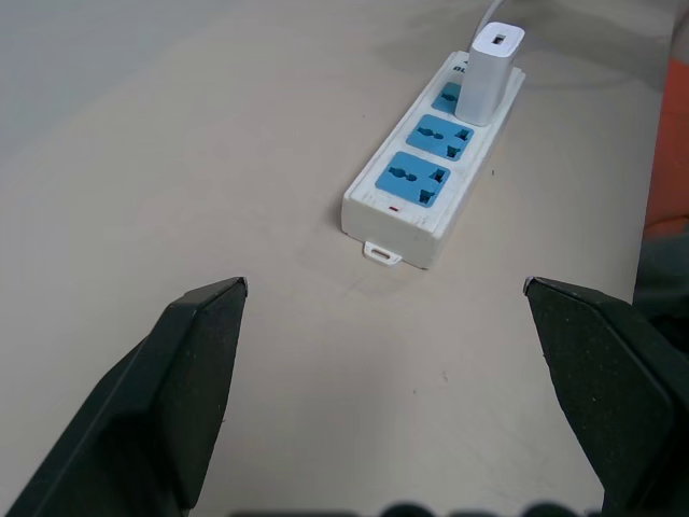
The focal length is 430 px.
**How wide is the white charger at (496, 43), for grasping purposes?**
about 2.4 centimetres

